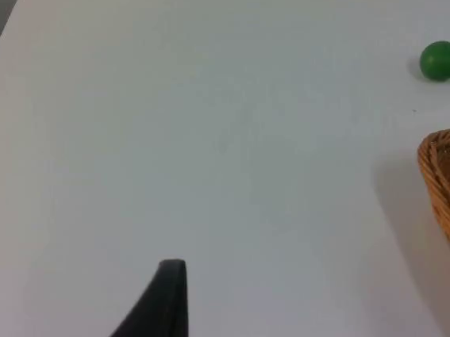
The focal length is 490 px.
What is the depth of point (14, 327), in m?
0.411
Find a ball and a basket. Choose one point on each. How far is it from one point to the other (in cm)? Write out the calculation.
Ball: pixel (434, 61), depth ≈ 55.5 cm
Basket: pixel (436, 180), depth ≈ 43.4 cm
Gap across the image ≈ 14.0 cm
Depth gap = 55.5 − 43.4 = 12.1 cm
Distance = √(gap across the image² + depth gap²) = √(14.0² + 12.1²) = 18.5 cm
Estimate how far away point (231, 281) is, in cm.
42.7
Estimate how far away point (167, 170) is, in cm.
51.1
